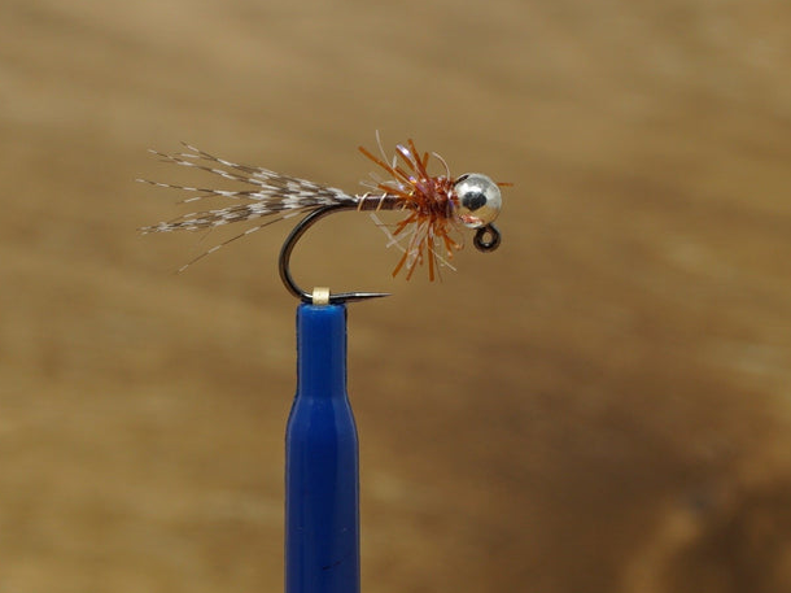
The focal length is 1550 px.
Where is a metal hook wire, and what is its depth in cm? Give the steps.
Pixel: (344, 297)
Edges: (279, 266), (499, 235)
Size in the image = √((499 - 279)² + (266 - 235)²) = 222 px
Real size ≈ 1.3 cm
Depth = focal length × real size / size in the image = 1550 × 1.3 / 222 = 9.1 cm
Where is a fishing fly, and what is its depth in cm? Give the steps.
Pixel: (314, 200)
Edges: (138, 179), (495, 216)
Size in the image = √((495 - 138)² + (216 - 179)²) = 359 px
Real size ≈ 2.1 cm
Depth = focal length × real size / size in the image = 1550 × 2.1 / 359 = 9.1 cm
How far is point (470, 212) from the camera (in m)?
0.088
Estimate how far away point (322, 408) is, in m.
0.085
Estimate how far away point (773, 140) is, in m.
0.114
